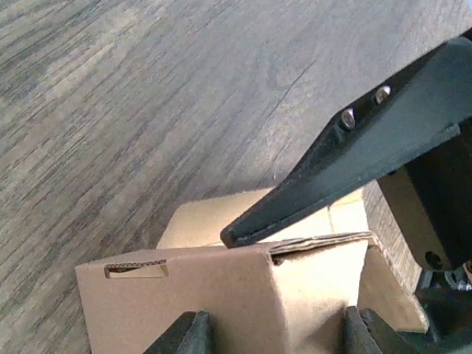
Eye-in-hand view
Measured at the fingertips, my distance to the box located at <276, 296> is 20 mm.
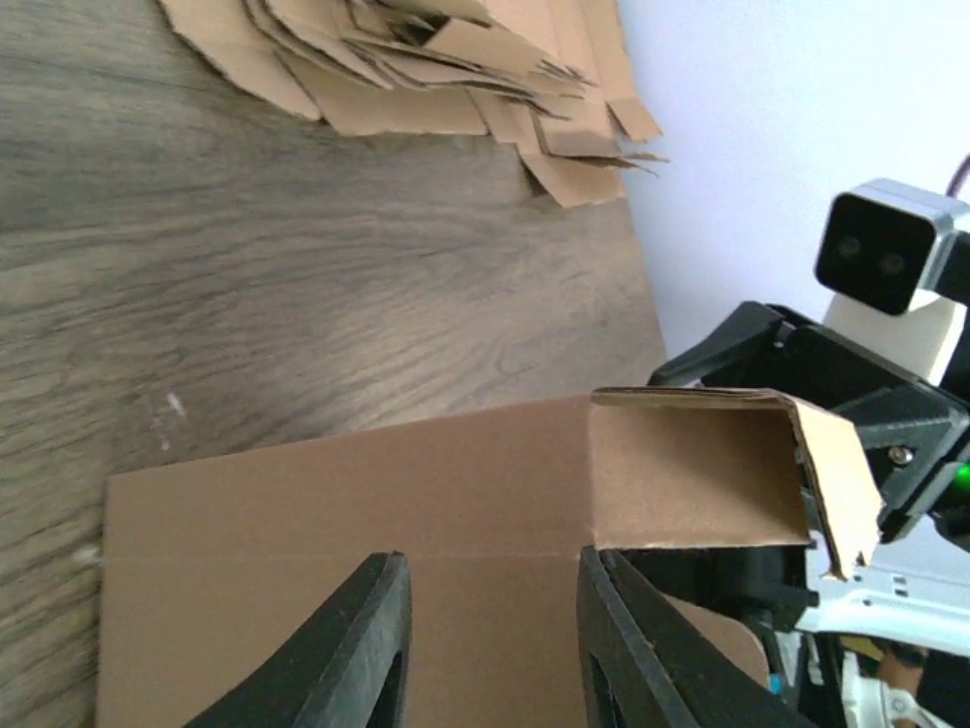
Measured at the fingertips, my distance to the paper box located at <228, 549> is 111 mm.
